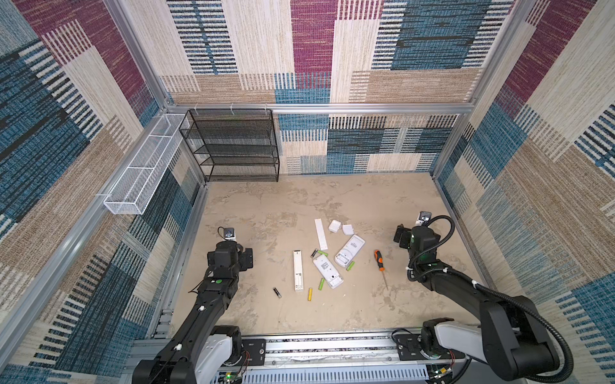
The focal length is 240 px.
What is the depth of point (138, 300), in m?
0.793
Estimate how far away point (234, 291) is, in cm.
64.0
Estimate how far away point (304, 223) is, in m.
1.062
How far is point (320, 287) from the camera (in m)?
0.876
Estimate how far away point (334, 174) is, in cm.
128.0
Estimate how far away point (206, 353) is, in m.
0.556
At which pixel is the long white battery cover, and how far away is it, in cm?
(319, 225), 105.2 cm
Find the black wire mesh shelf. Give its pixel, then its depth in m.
(225, 144), 1.122 m
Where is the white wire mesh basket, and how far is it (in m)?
(139, 178), 0.750 m
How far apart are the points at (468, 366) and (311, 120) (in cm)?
101.0
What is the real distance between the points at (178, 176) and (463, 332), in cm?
112.5
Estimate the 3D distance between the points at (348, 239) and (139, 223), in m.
0.751
